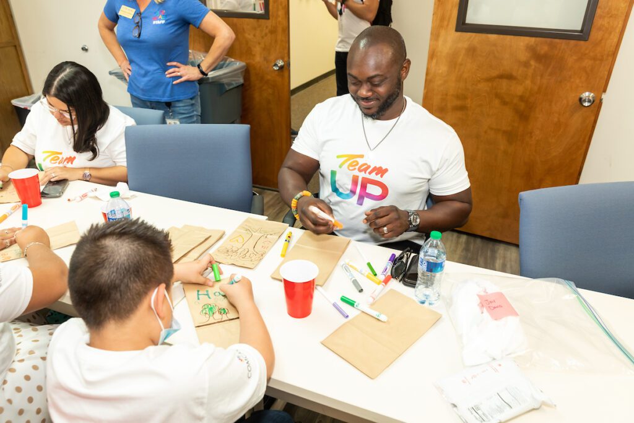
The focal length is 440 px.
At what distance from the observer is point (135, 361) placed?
82 cm

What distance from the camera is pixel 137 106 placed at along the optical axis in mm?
2750

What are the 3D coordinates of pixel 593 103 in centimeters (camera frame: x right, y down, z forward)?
(149, -58, 237)

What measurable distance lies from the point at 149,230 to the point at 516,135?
7.56ft

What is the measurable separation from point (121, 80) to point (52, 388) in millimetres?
2736

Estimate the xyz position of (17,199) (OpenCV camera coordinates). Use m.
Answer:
(-1.19, -0.05, 1.75)

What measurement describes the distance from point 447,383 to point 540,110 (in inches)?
80.5

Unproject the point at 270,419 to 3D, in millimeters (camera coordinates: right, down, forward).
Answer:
(-118, 534, 1129)

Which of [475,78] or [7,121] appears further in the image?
[7,121]

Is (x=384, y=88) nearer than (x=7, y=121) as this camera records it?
Yes

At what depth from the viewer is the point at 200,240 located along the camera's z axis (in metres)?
1.48

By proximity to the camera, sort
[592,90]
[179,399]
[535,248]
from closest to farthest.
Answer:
[179,399] < [535,248] < [592,90]

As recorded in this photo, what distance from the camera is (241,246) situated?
1463 millimetres

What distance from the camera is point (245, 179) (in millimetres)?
1971

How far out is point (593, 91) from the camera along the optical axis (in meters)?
2.34

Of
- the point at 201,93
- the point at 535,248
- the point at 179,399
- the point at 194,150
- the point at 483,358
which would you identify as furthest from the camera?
the point at 201,93

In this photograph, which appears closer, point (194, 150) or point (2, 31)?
point (194, 150)

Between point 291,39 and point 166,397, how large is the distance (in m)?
4.62

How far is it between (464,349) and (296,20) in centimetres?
462

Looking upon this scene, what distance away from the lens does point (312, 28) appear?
536 cm

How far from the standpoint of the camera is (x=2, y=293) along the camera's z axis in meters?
1.02

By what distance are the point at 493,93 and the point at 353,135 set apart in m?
1.29

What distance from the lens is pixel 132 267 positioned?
0.88 m
